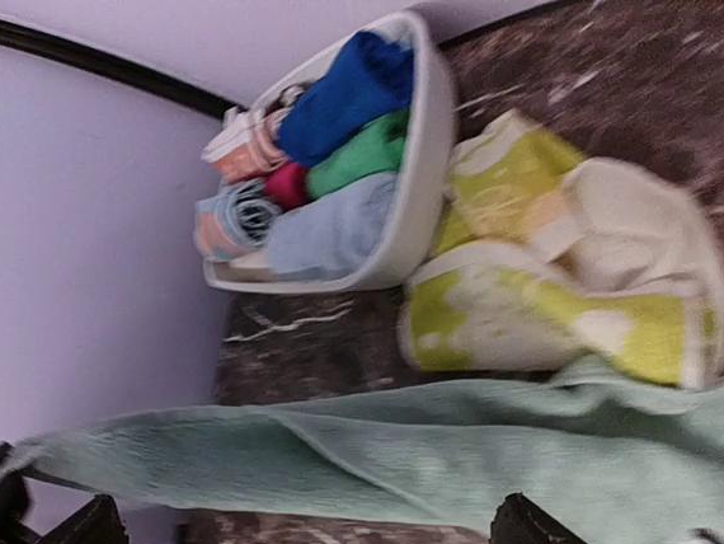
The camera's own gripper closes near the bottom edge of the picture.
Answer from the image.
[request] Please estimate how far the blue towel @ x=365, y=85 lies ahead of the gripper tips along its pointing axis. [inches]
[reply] Approximately 11 in.
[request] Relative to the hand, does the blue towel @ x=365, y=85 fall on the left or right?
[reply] That's right.
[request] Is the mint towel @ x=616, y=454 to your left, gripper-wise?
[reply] no
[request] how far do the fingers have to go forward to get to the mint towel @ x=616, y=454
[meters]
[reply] I'd say 0.07 m.
